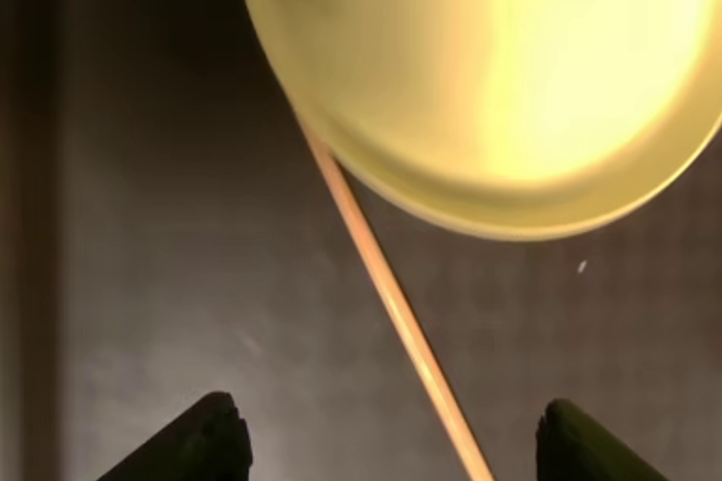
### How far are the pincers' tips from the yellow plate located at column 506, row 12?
159 mm

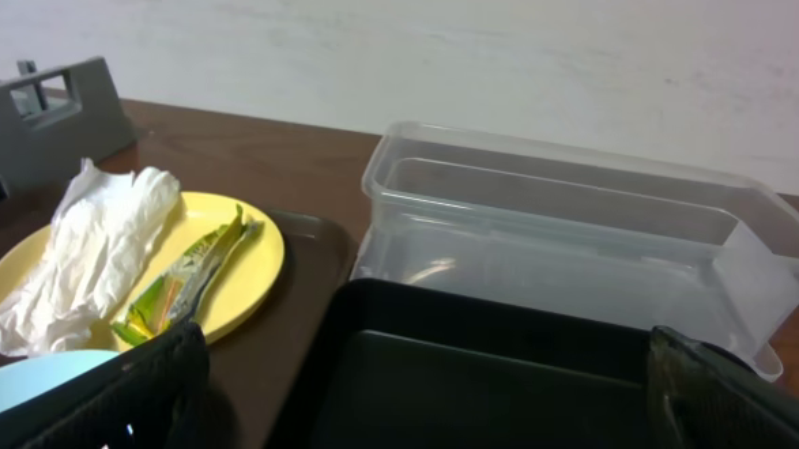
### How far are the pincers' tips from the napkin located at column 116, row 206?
347 mm

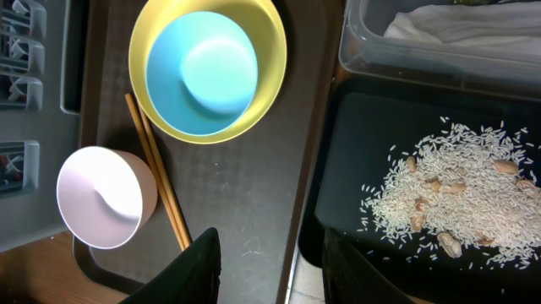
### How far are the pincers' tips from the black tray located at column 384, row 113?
229 mm

